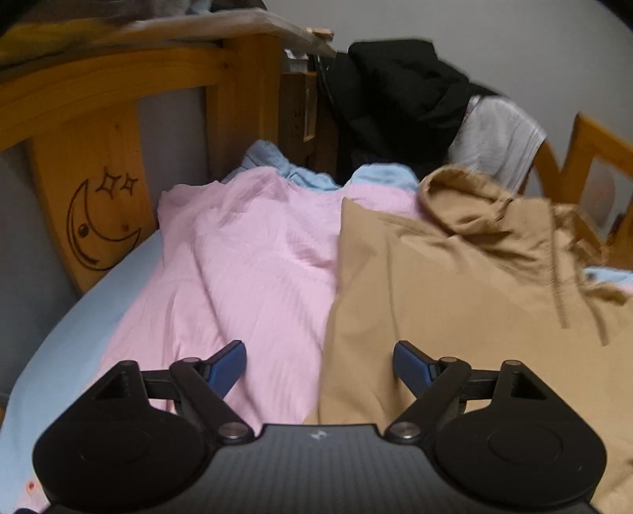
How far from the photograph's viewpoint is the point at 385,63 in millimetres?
533

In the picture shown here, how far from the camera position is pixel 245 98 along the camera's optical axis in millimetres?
362

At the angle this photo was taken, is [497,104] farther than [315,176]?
Yes

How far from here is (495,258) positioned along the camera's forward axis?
0.28 meters

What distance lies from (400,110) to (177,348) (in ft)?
1.96

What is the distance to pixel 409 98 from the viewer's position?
0.52 metres

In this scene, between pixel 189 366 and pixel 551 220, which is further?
pixel 551 220

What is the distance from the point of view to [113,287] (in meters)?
0.21

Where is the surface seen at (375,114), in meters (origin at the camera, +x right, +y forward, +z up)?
(0.129, 0.604, 0.365)

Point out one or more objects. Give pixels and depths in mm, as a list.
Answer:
- white towel (499, 138): 638 mm
- black garment (398, 102): 531 mm
- tan hooded jacket (454, 285): 233 mm

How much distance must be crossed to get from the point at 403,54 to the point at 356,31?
1378 mm

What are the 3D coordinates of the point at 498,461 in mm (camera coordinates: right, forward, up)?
(37, 43, -39)

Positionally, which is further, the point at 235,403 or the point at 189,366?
the point at 235,403

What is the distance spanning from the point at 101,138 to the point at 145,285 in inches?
5.58

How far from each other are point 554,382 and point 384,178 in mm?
307

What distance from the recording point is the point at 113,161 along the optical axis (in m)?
0.21

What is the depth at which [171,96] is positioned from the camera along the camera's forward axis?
263 millimetres

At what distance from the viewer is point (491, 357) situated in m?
0.19
